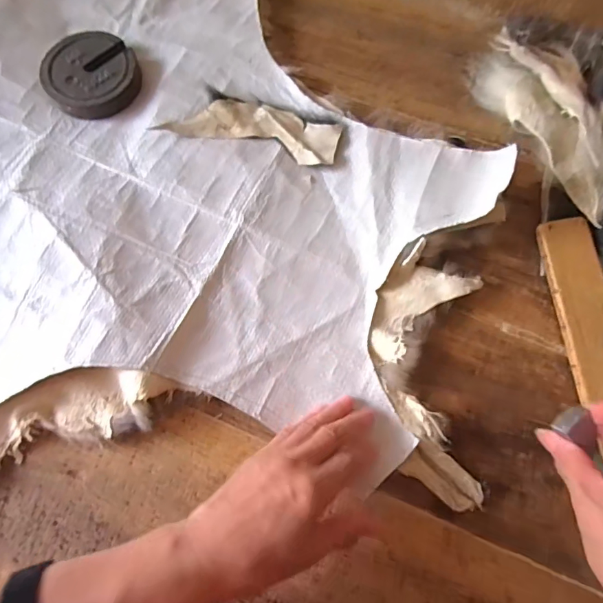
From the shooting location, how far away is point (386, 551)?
35.7 centimetres

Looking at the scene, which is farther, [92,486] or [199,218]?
[199,218]

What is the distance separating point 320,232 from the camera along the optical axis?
16.65 inches

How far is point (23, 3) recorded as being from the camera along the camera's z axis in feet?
1.552

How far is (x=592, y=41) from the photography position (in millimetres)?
458

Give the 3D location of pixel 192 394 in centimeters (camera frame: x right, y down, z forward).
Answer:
(-9.3, 7.9, 38.0)

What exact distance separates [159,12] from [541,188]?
1.478 feet

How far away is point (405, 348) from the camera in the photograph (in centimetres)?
37.7

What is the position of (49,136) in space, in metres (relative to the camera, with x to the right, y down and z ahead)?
(-0.255, -0.167, 0.446)

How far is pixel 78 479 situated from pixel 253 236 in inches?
10.15

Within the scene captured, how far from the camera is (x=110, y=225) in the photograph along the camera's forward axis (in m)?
0.413

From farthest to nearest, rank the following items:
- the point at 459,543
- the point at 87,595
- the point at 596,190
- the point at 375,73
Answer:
1. the point at 375,73
2. the point at 596,190
3. the point at 459,543
4. the point at 87,595

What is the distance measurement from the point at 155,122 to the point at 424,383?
1.197 feet

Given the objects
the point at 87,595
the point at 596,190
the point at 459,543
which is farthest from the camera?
the point at 596,190

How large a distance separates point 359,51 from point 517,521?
49.0cm

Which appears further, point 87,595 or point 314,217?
point 314,217

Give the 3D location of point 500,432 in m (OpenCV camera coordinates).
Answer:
(0.173, 0.113, 0.386)

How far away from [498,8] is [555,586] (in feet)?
1.865

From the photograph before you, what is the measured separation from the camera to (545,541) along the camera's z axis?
363 millimetres

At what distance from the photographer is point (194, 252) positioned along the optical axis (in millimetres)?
413

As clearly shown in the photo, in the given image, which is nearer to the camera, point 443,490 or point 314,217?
point 443,490

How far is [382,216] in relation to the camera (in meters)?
0.413

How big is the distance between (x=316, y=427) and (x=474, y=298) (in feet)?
0.638
